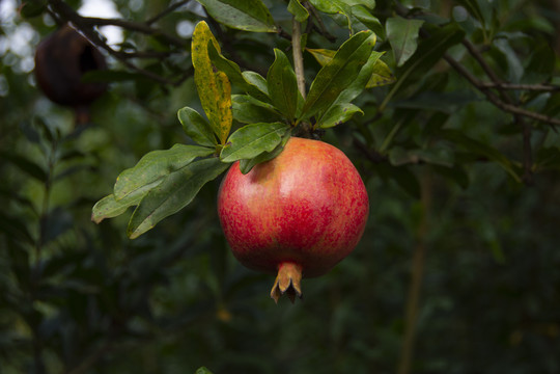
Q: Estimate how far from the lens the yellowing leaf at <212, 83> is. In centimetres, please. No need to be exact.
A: Its depth is about 46 cm.
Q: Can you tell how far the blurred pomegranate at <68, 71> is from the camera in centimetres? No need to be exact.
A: Its depth is about 74 cm.
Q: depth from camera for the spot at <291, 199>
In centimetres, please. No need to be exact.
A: About 44 cm from the camera.
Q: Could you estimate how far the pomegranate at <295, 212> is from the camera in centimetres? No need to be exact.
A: 44 cm or so.
